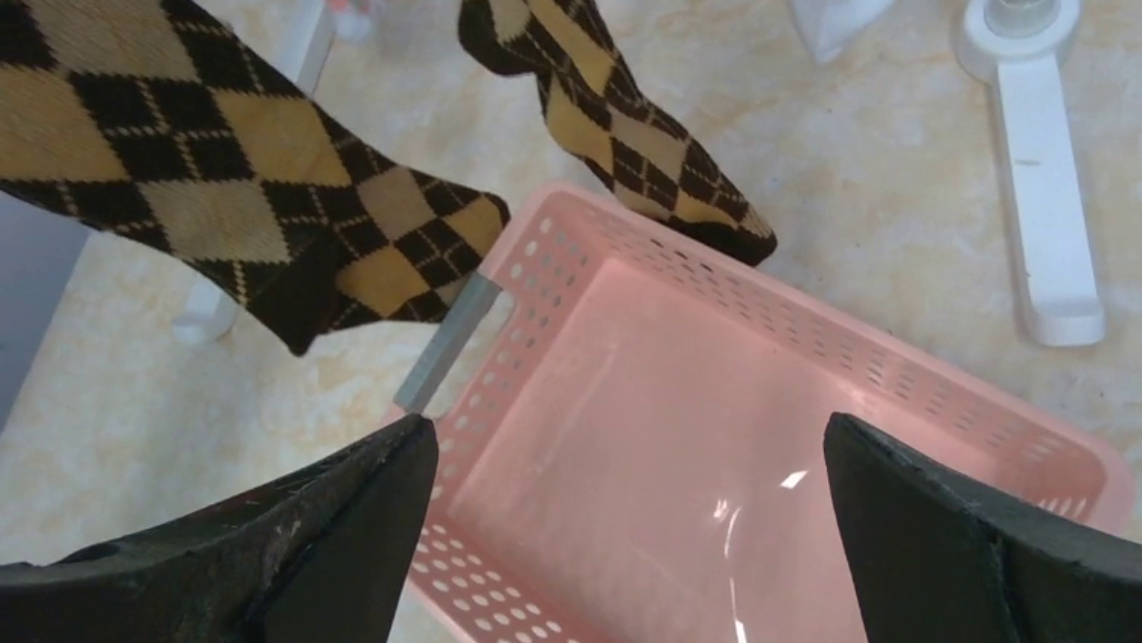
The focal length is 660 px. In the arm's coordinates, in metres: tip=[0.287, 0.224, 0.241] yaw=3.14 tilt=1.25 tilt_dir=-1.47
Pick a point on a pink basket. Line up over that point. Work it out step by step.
Pink basket: at (629, 564)
Going straight down, the gripper lands at: (763, 518)
Gap right in the image ≈ -0.075 m
Gap up in the image ≈ -0.022 m
Image right, in the arm's axes = (cos(yaw), sin(yaw)) = (cos(3.14), sin(3.14)) = (-1.000, 0.002)
Image up, in the arm's axes = (-sin(yaw), cos(yaw)) = (-0.002, -1.000)
Move = gap right × image right + gap up × image up = -0.075 × (-1.000, 0.002) + (-0.022) × (-0.002, -1.000) = (0.075, 0.022) m
New position = tip + move = (0.287, 0.224) + (0.075, 0.022) = (0.362, 0.246) m
Distance to move = √(0.075² + 0.022²) = 0.078 m
Lined up before the move (within 0.02 m)? 0.078 ≥ 0.02, so no
